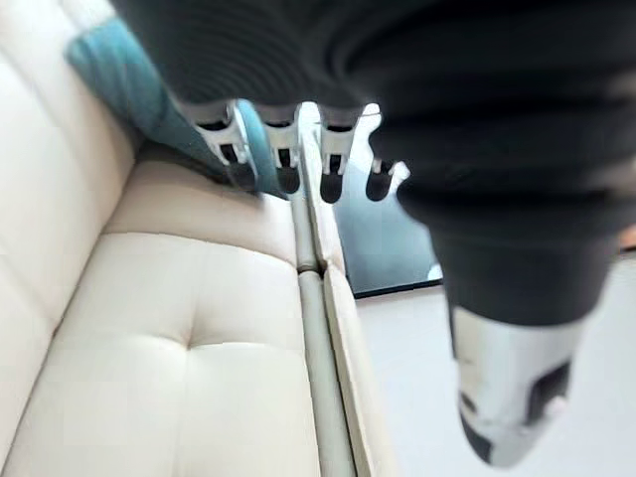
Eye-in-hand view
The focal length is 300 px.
the point at (x=151, y=42) depth value: 6.2 cm
nearest to cam (the teal cushion @ (x=120, y=80)|the point at (x=316, y=33)): the point at (x=316, y=33)
the point at (x=433, y=88) camera range: 4.6 cm
